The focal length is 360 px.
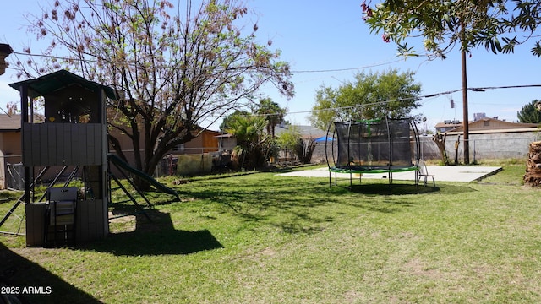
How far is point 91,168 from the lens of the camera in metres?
8.98

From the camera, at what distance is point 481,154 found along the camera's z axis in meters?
23.2

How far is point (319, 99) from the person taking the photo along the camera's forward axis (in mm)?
41250

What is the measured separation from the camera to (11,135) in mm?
17047

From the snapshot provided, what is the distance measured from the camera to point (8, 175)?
1495 cm

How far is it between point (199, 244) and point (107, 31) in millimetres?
9021

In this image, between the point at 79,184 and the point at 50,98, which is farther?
the point at 79,184

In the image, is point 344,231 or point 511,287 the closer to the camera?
point 511,287

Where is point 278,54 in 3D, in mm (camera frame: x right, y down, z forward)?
(283, -3442, 12734)

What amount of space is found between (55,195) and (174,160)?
551 inches

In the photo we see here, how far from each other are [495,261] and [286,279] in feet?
9.07

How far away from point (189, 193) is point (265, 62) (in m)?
5.27

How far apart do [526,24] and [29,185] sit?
7.55 m

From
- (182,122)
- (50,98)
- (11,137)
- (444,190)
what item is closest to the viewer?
(50,98)

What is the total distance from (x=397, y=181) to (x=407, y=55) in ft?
40.6

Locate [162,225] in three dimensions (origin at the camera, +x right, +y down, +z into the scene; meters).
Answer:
(-2.28, 1.56, 7.64)

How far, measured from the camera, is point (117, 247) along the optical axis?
6.00 meters

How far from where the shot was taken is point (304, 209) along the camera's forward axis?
892 centimetres

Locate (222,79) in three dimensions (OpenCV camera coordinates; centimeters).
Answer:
(-169, -255, 1275)

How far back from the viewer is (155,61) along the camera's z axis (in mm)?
11836

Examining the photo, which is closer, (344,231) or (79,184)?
(344,231)

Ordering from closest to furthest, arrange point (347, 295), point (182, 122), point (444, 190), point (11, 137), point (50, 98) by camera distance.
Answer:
point (347, 295) < point (50, 98) < point (444, 190) < point (182, 122) < point (11, 137)

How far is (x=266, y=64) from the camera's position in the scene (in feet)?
41.2
